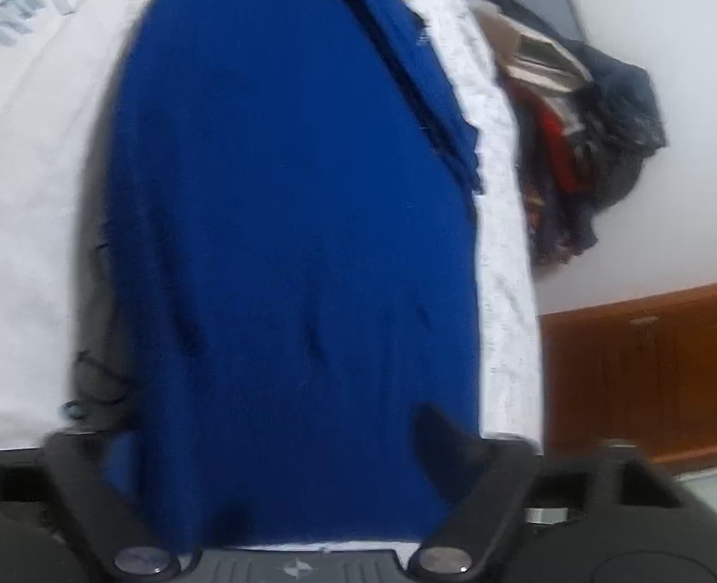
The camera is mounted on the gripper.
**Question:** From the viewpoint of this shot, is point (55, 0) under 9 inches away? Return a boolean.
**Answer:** true

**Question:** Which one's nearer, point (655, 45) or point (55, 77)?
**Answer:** point (55, 77)

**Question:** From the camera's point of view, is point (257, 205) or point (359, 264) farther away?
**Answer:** point (359, 264)

